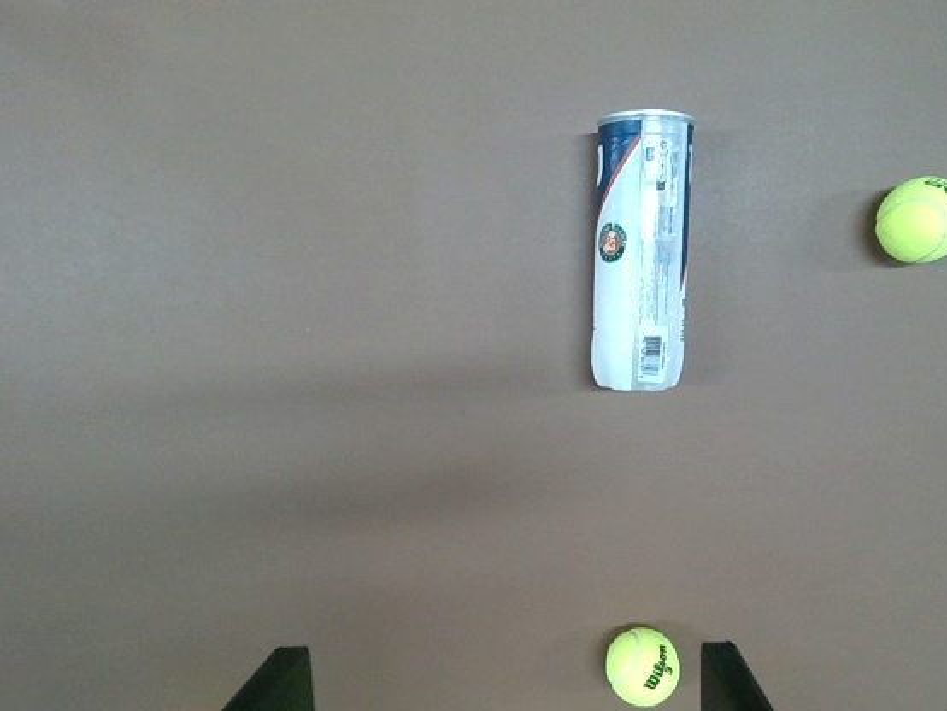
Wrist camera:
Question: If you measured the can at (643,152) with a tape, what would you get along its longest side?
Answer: 209 millimeters

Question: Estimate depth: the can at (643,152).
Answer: 487 millimeters

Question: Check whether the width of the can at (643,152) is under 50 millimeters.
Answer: No

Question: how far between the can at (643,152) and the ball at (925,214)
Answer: 227 millimeters

